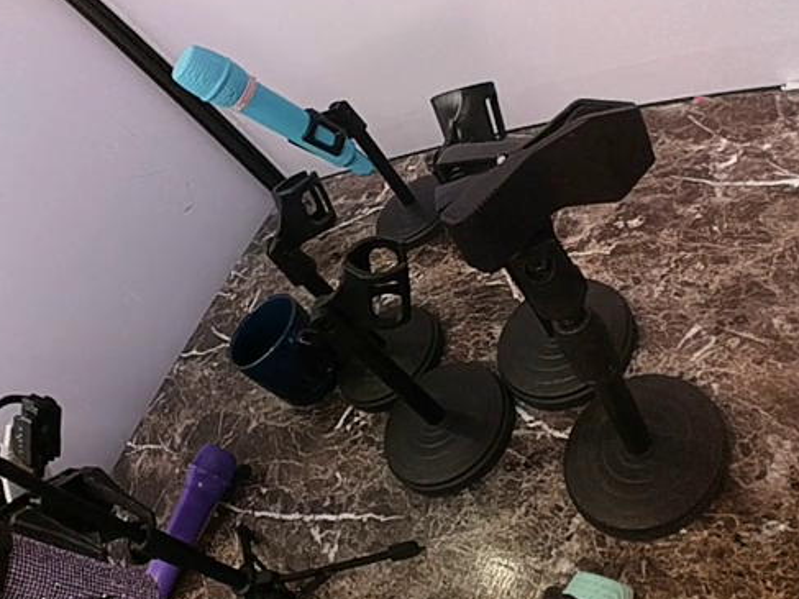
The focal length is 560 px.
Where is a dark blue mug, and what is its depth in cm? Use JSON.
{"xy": [278, 350], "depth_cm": 51.1}
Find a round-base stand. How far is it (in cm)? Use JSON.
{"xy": [639, 498], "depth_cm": 28.5}
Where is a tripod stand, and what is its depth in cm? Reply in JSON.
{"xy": [269, 596], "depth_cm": 40.9}
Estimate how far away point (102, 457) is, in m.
0.825
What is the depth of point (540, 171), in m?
0.172
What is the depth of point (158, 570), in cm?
52.6
